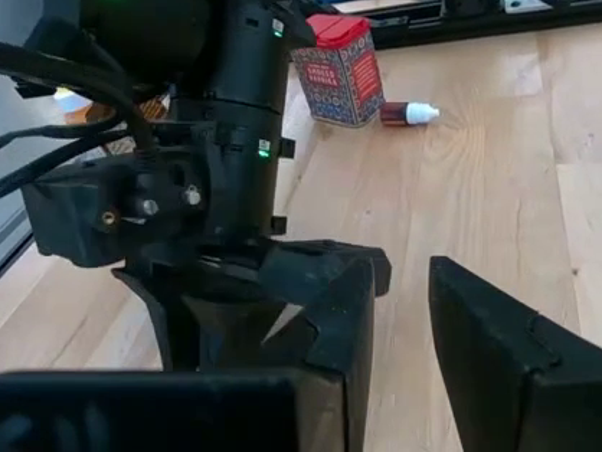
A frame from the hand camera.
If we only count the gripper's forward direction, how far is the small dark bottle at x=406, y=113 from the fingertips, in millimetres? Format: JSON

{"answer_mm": 285}

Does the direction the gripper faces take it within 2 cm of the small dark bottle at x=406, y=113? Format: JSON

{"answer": false}

